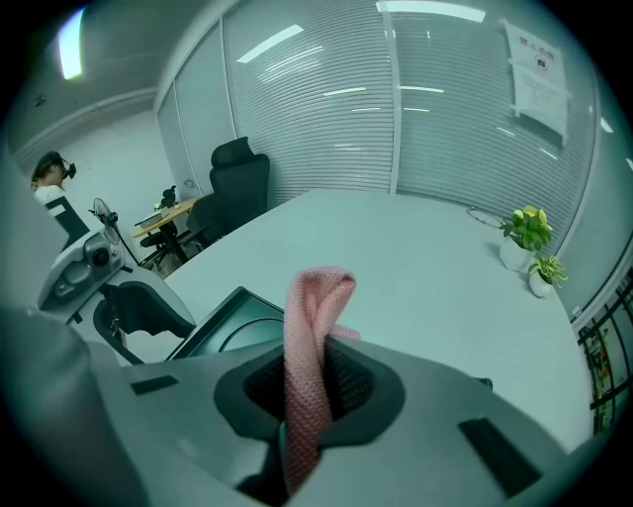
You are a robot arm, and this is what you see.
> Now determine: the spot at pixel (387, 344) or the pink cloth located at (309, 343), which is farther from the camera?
The spot at pixel (387, 344)
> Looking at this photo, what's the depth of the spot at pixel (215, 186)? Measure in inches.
About 35.9 in
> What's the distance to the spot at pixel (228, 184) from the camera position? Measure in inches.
About 35.1 in
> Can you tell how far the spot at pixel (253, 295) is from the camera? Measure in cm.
About 14.7 cm
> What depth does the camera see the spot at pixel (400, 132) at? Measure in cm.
About 47.2 cm
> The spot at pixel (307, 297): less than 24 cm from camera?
Yes
